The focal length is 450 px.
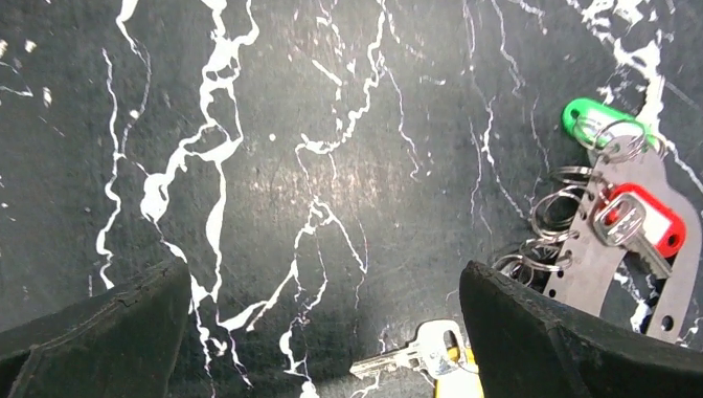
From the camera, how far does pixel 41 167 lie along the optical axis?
18.6 cm

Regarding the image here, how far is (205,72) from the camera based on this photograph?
8.06 inches

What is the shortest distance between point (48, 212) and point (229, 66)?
3.95 inches

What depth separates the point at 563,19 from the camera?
0.245 metres

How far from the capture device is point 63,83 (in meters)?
0.192

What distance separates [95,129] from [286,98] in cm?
8.4

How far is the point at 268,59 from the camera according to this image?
0.694 ft

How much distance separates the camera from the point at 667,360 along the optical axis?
0.226 ft

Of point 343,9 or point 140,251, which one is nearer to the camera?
point 140,251

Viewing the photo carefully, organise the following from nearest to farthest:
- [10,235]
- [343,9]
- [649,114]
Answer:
[10,235]
[343,9]
[649,114]

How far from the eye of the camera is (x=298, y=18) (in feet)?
0.712

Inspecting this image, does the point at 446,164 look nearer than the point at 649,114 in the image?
Yes

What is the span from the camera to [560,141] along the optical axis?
235mm

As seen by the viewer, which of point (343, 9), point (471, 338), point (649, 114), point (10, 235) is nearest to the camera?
point (471, 338)

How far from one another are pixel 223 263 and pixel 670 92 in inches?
9.85

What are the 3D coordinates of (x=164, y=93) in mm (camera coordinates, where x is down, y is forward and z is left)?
(-47, 200, 84)

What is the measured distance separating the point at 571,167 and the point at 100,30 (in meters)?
0.233

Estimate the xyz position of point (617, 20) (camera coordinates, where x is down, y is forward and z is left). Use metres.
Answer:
(-0.096, 0.252, -0.143)

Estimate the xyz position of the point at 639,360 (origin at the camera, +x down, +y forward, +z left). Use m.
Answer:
(0.024, 0.068, -0.043)

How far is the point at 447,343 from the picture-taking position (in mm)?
209

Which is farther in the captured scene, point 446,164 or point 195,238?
point 446,164

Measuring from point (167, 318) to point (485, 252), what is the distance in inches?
5.89

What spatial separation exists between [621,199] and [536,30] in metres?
0.096
